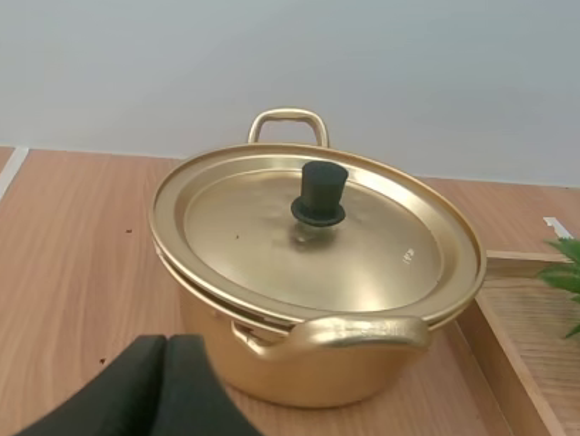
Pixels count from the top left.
* **the spot at [238, 259] depth:** 256 millimetres.
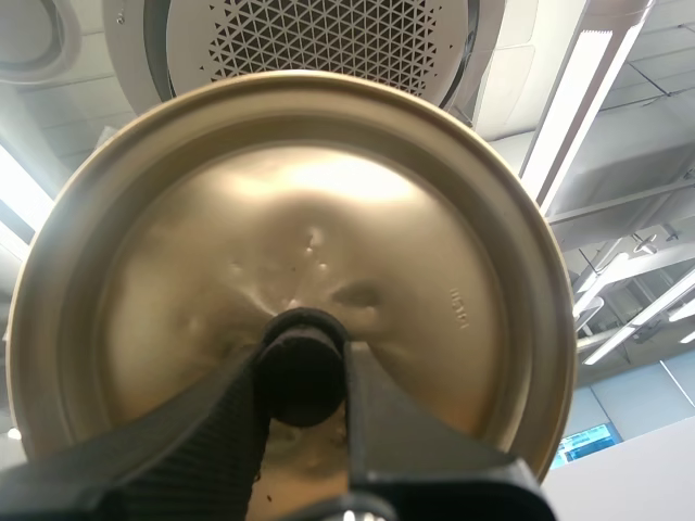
* **the spot at [660, 122] depth:** 2297 millimetres.
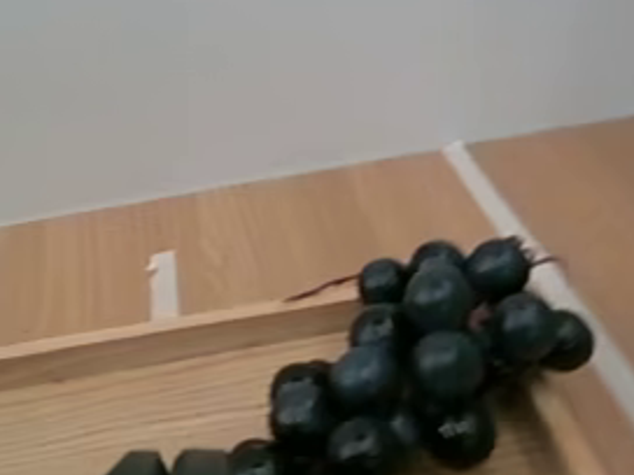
* **the spot at [138, 406] depth:** 331 millimetres.
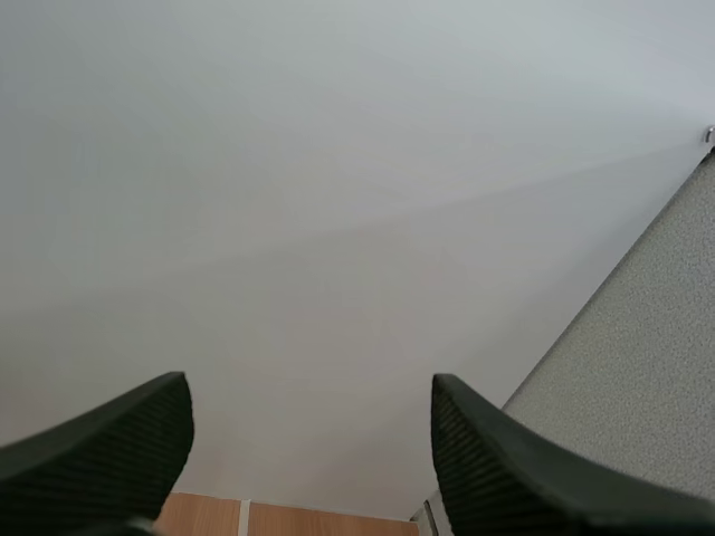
* **the grey partition located at [637, 381] depth:** 416 millimetres.
